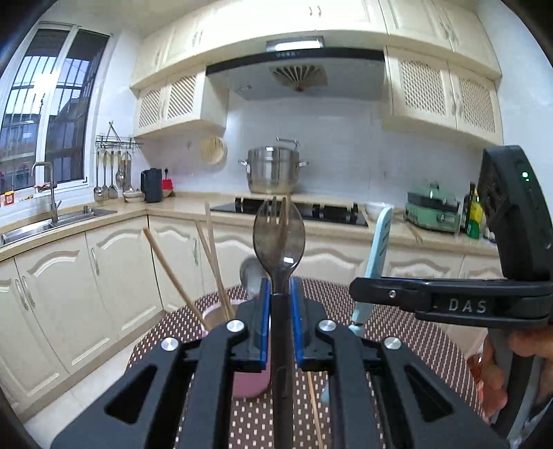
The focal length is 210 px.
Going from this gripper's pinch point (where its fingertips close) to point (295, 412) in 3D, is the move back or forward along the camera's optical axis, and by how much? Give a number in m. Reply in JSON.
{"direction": "forward", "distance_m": 0.060}

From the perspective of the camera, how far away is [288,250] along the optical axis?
127 mm

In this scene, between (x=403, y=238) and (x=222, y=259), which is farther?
(x=222, y=259)

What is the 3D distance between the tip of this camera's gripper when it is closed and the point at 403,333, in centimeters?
34.7

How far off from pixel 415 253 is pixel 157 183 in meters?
1.52

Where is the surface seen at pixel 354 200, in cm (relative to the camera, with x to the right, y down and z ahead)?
(47.4, -19.1, 126.7)

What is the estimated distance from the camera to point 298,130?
4.167 ft

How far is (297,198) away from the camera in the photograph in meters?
0.99

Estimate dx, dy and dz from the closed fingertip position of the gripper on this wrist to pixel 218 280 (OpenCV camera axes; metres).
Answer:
(-0.073, 0.026, 0.121)

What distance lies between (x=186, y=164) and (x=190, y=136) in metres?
0.24

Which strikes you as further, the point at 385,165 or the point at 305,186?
the point at 305,186

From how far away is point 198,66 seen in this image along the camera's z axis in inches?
40.76

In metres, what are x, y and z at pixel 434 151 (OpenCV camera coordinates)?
(0.982, -0.505, 1.007)

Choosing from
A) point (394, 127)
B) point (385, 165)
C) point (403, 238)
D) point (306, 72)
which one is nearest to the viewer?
point (403, 238)

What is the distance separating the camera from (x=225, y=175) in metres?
1.51

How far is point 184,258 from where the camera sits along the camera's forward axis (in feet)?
3.46

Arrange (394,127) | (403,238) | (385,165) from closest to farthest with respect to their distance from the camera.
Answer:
(403,238), (394,127), (385,165)

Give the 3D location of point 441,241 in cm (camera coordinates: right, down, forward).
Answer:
(64.1, 3.9, 65.8)

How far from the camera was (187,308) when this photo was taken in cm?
39.1

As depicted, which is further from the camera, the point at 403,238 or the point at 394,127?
the point at 394,127

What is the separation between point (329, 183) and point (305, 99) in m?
0.59

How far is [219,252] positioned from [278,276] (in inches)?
35.24

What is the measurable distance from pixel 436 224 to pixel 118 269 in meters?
1.58

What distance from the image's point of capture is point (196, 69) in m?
1.05

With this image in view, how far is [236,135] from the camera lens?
1408mm

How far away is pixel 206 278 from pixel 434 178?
4.850ft

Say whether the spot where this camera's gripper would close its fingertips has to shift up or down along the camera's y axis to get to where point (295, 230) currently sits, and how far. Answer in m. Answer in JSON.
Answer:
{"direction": "up", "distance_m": 0.035}
